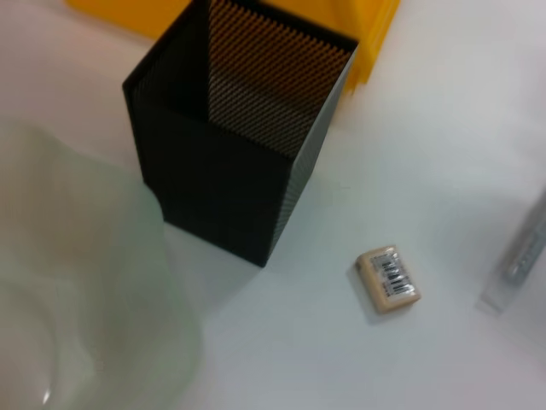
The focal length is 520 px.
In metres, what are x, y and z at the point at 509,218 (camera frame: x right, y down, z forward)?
(0.146, 0.007, 0.315)

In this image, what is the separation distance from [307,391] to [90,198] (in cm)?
13.9

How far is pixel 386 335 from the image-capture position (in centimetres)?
27.3

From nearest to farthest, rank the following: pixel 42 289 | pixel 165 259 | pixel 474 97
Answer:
pixel 165 259 → pixel 42 289 → pixel 474 97

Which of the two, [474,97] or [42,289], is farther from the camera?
[474,97]

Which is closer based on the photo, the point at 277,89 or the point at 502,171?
the point at 277,89

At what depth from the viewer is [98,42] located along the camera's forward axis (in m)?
0.34

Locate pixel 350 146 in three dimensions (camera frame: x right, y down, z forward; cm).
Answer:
(5.3, -3.8, 32.8)

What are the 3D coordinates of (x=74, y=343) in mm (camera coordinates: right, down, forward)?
(-92, 66, 252)

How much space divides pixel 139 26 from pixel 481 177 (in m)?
0.24

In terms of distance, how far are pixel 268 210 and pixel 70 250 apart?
10.6 centimetres

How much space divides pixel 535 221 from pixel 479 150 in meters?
0.06

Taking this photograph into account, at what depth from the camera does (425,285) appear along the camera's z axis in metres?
0.29

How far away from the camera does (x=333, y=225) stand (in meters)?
0.30

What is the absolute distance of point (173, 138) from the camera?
20.8cm

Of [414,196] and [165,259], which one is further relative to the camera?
[414,196]

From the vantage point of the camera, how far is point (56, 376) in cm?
24.6

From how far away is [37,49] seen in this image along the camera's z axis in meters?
0.34

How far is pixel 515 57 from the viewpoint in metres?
0.38

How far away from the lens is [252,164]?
199 mm

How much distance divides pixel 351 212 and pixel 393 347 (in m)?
0.08

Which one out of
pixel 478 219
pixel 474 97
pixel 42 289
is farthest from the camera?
pixel 474 97
